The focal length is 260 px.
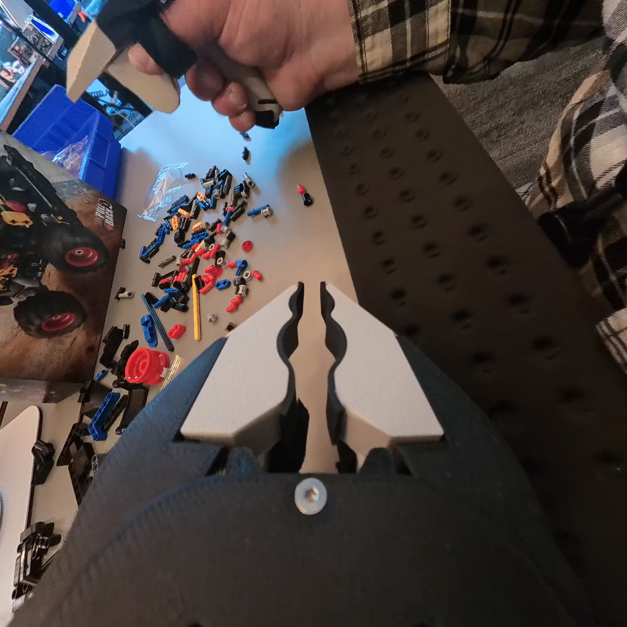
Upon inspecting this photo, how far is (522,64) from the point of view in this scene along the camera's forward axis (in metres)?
0.997

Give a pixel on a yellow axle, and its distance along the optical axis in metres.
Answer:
(196,307), 0.241 metres

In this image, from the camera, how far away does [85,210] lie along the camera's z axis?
1.092 ft

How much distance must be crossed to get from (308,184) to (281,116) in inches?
4.62

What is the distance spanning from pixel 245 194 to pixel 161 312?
0.147 m

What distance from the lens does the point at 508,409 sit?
0.109 m

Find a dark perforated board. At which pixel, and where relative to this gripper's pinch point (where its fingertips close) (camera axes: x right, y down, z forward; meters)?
[441, 271], offset (0.067, -0.007, -0.013)

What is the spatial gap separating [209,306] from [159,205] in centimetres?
19.6

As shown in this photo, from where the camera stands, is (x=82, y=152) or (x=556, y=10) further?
(x=82, y=152)

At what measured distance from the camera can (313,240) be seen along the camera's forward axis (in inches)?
8.24

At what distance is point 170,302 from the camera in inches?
10.09

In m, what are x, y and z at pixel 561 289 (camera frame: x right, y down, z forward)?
(0.111, -0.011, 0.117)

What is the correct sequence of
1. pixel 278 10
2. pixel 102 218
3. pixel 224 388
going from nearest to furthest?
1. pixel 224 388
2. pixel 278 10
3. pixel 102 218

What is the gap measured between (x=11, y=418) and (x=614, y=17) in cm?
61.6

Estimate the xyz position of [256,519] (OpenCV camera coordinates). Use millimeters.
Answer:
(-10, 36, 46)

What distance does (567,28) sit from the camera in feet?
0.599

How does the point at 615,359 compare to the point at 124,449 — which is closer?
the point at 124,449

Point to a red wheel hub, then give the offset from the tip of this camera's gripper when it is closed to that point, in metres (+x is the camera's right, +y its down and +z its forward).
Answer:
(146, 365), offset (-0.141, 0.060, 0.070)

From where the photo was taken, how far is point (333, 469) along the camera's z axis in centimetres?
14.8

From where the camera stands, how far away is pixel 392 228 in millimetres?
161
